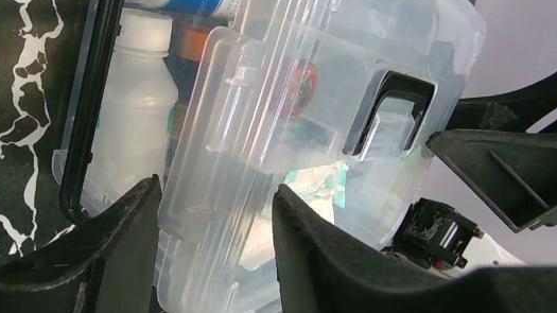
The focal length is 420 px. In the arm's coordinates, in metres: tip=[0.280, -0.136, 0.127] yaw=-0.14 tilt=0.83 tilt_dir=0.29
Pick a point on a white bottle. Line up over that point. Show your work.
White bottle: at (140, 91)
Going straight down, the gripper lands at: (214, 187)
Gap right in the picture ~ 0.018 m (measured parallel to the ground, though from here the point appears left of the landing spot)
Gap up in the picture ~ 0.008 m
Picture right, in the arm's axes = (cos(yaw), sin(yaw)) = (cos(-0.14), sin(-0.14)) = (0.990, -0.140)
Picture up, in the arm's axes = (-sin(yaw), cos(yaw)) = (0.140, 0.990)
Move = gap right * picture right + gap up * picture up = 0.018 * (0.990, -0.140) + 0.008 * (0.140, 0.990) = (0.019, 0.005) m
Target = tip + move = (0.280, -0.136) + (0.019, 0.005) = (0.299, -0.131) m
Distance to move = sqrt(0.019**2 + 0.005**2) = 0.01965 m
Lined up to begin with (within 0.02 m)? 0.01965 < 0.02, so yes
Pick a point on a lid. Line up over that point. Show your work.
Lid: at (145, 30)
Going straight down, the gripper lands at: (214, 187)
Gap right in the picture ~ 0.029 m (measured parallel to the ground, though from here the point appears left of the landing spot)
Gap up in the picture ~ 0.033 m
Picture right, in the arm's axes = (cos(yaw), sin(yaw)) = (cos(-0.14), sin(-0.14)) = (0.990, -0.140)
Picture up, in the arm's axes = (-sin(yaw), cos(yaw)) = (0.140, 0.990)
Move = gap right * picture right + gap up * picture up = 0.029 * (0.990, -0.140) + 0.033 * (0.140, 0.990) = (0.033, 0.029) m
Target = tip + move = (0.280, -0.136) + (0.033, 0.029) = (0.313, -0.107) m
Distance to move = sqrt(0.033**2 + 0.029**2) = 0.044 m
Lined up to begin with (within 0.02 m)? 0.044 >= 0.02, so no
